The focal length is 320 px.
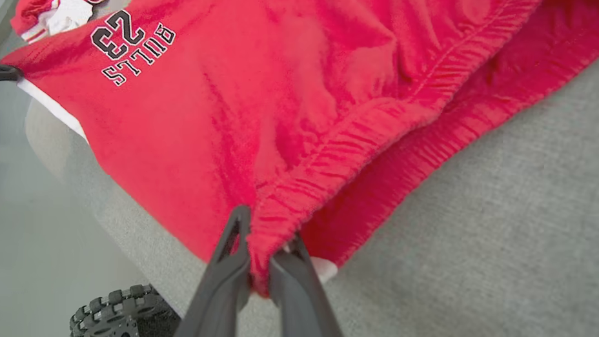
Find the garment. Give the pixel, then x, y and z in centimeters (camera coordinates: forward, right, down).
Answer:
(294, 75), at (18.8, -0.3, -5.5)

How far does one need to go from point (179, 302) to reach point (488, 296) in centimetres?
17.1

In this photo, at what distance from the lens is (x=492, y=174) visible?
15.5cm

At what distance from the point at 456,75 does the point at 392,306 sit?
0.359 ft

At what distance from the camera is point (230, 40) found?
218mm

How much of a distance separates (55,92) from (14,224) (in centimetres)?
158.6

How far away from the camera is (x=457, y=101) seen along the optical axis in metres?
0.164

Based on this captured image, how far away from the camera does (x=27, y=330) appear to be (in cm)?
103.1

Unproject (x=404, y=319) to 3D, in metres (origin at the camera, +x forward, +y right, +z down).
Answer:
(0.152, 0.046, 0.067)

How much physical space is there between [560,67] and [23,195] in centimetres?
180.1

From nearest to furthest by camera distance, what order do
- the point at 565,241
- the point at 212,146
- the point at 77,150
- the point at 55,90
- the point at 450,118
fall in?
the point at 565,241 < the point at 450,118 < the point at 212,146 < the point at 55,90 < the point at 77,150

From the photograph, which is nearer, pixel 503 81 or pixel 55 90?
pixel 503 81

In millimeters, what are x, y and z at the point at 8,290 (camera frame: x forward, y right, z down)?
(1183, -1225, 522)

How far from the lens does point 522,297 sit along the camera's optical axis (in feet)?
0.455

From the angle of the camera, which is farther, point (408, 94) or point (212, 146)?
point (212, 146)

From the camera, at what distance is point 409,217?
0.531ft

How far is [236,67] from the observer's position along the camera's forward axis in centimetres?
20.9

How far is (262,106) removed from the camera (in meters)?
0.191
